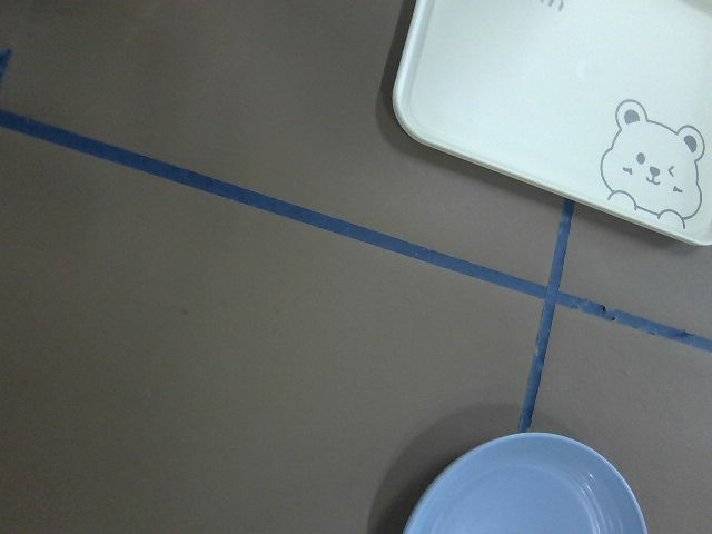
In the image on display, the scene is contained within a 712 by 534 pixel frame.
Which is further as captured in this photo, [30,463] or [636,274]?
[636,274]

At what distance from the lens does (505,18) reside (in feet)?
1.314

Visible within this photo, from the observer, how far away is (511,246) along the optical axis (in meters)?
0.391

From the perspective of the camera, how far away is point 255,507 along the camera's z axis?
33.1 centimetres

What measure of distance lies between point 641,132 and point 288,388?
1.149ft

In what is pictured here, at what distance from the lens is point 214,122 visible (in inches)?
13.41

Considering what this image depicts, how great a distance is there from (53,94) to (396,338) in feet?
0.883

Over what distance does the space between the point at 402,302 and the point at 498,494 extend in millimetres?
155

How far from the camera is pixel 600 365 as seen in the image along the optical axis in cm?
40.5

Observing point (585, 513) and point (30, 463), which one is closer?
point (30, 463)

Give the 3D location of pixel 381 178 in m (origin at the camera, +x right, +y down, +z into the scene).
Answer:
(0.017, -0.065, 0.368)

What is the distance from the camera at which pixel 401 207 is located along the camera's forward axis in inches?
14.57

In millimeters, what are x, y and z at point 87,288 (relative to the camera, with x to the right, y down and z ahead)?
(-164, 11, 315)

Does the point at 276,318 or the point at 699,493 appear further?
the point at 699,493

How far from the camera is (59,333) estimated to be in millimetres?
309

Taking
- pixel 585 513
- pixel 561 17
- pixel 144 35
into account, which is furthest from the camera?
pixel 561 17

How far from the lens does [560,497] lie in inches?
15.09

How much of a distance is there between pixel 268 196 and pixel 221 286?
0.067 meters

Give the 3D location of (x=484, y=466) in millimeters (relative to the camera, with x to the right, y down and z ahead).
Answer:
(89, 137, 361)

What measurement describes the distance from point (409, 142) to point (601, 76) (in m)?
0.179

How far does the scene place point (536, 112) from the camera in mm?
402

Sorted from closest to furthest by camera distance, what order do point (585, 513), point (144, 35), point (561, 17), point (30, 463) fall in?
point (30, 463)
point (144, 35)
point (585, 513)
point (561, 17)

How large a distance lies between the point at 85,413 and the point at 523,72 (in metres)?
0.389
